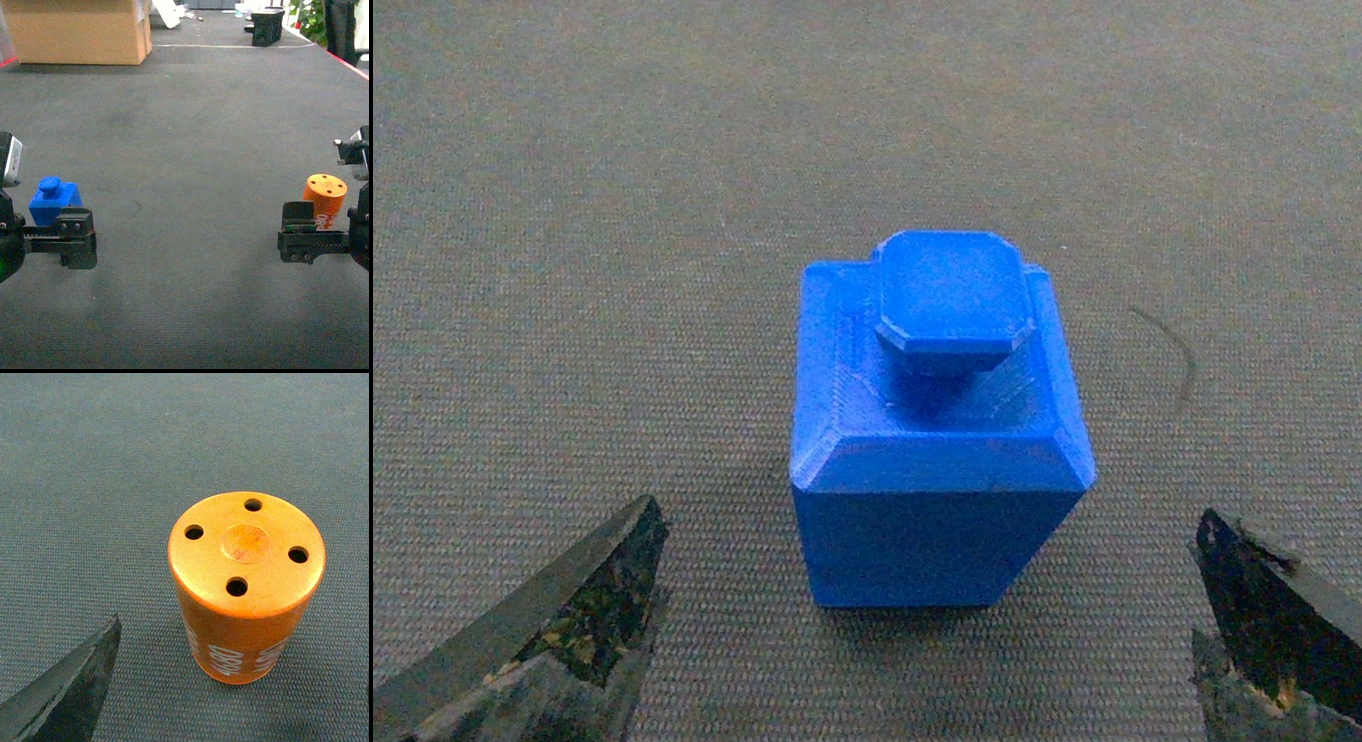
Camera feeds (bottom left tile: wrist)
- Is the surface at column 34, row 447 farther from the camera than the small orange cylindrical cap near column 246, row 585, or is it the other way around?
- The surface at column 34, row 447
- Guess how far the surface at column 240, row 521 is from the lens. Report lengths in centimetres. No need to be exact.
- 9 centimetres
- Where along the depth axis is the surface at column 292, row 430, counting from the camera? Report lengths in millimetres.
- 260 millimetres
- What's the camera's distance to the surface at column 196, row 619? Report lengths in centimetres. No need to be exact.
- 9 centimetres
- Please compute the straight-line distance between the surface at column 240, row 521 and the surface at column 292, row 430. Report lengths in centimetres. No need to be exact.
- 21 centimetres
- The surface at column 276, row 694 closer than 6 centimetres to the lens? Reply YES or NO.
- NO
